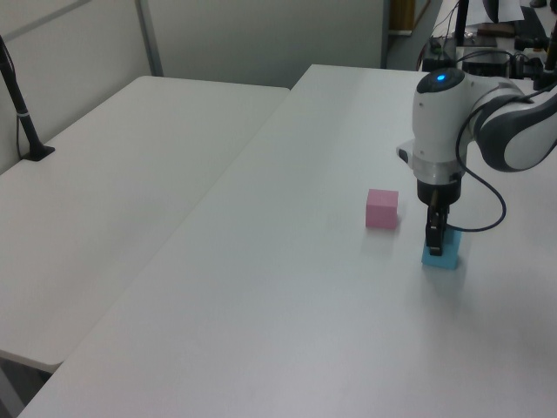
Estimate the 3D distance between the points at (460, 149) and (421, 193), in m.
0.113
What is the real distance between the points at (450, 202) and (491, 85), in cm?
21.0
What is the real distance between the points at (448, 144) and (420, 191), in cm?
12.1
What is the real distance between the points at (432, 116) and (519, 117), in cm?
12.3
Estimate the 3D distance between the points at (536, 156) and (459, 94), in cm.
14.1
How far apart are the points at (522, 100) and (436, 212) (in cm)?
24.1
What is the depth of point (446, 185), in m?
0.908
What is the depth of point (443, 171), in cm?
87.3
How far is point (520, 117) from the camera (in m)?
0.746
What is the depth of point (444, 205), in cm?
92.6
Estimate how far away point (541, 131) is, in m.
0.740
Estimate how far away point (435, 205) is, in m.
0.930
